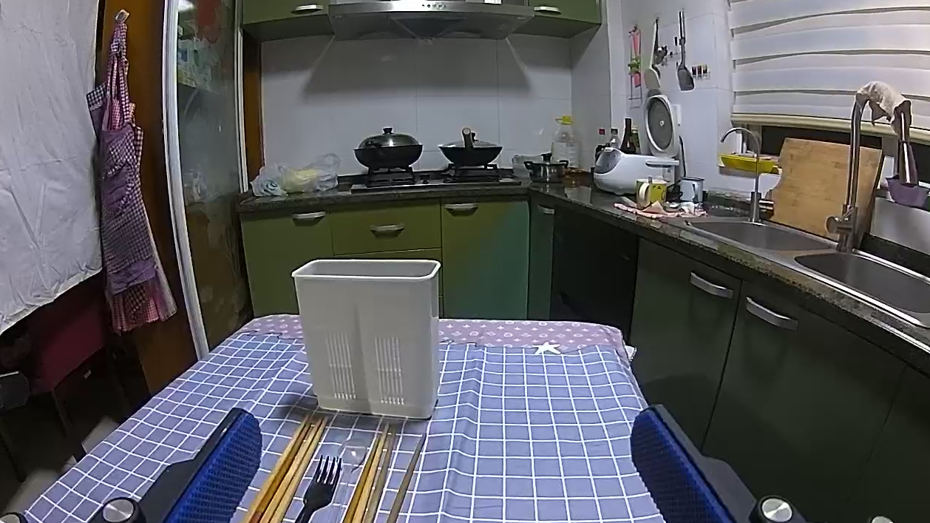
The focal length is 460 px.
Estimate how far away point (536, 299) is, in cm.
202.5
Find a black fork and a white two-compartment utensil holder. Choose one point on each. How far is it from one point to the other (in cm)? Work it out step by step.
Black fork: at (318, 493), depth ≈ 36.3 cm
White two-compartment utensil holder: at (368, 316), depth ≈ 44.1 cm
Offset across the image ≈ 15.7 cm
Depth offset = 44.1 - 36.3 = 7.8 cm
Straight-line distance = sqrt(offset across the image^2 + depth offset^2) = sqrt(15.7^2 + 7.8^2) = 17.5 cm
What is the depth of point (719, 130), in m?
1.41
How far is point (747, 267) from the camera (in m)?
0.72
